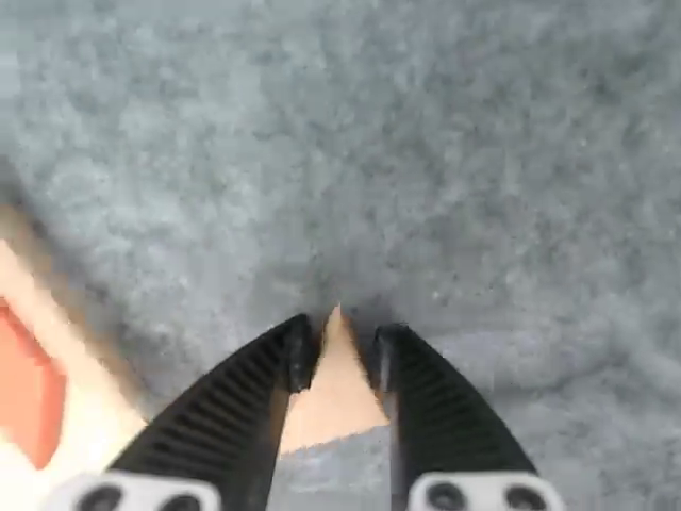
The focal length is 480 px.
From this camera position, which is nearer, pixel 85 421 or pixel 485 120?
pixel 485 120

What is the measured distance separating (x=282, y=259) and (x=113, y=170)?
4.3 centimetres

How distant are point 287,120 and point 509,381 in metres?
0.088

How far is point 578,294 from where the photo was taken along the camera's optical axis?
12.0 cm

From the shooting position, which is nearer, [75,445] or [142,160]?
[142,160]

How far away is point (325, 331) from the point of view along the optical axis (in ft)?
0.393

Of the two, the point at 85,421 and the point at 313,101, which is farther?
the point at 85,421

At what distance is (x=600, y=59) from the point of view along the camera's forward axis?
0.099m

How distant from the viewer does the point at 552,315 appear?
12.2 cm

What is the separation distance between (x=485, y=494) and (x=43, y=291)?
10.6 cm

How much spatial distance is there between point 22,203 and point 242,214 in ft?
0.171

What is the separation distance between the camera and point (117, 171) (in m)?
0.110

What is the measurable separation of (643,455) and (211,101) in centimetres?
14.8

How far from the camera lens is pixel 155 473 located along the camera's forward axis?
77 mm

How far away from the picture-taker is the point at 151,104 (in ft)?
0.343

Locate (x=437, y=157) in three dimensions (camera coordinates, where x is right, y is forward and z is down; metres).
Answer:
(0.019, 0.106, -0.022)

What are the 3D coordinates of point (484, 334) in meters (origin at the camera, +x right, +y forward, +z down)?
(0.035, 0.125, 0.020)

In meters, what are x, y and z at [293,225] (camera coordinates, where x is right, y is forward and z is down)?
(-0.014, 0.112, -0.007)

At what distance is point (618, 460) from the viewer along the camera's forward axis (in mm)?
137

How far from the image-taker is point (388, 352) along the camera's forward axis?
0.112m

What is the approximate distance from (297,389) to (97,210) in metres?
0.064
